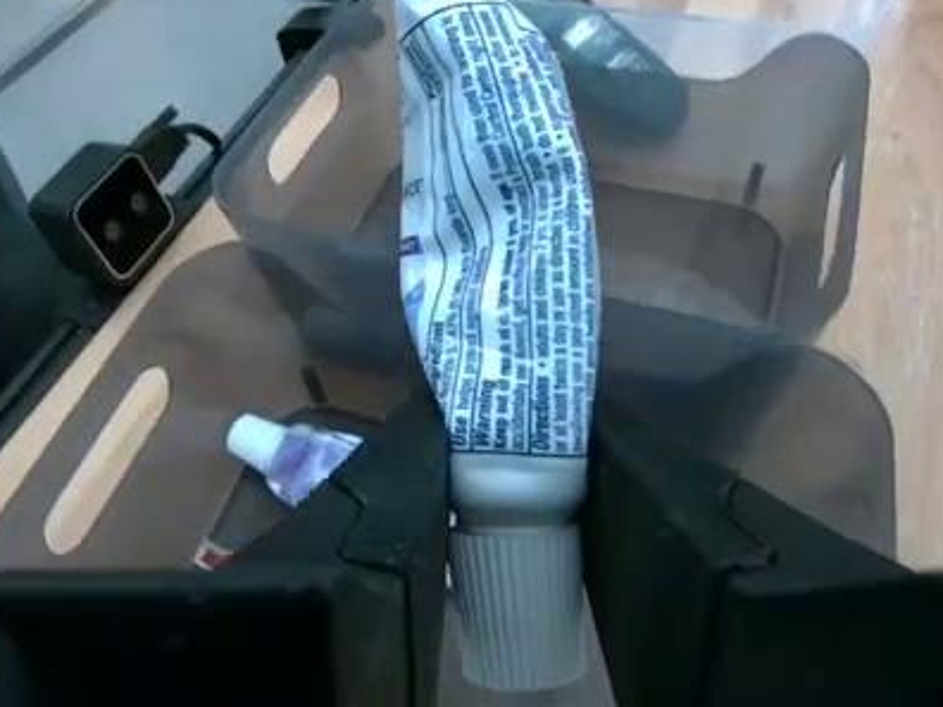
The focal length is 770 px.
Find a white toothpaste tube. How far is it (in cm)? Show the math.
Pixel: (494, 258)
Opposite edges: (398, 278), (597, 260)
Apparent size = √((597 − 398)² + (278 − 260)²) = 200 px
Physical size ≈ 2.7 cm
Distance from the camera = focal length × physical size ÷ apparent size = 770 × 2.7 ÷ 200 = 10.4 cm
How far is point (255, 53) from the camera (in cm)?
212.9
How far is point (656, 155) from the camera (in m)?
0.34
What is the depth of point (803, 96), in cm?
28.2
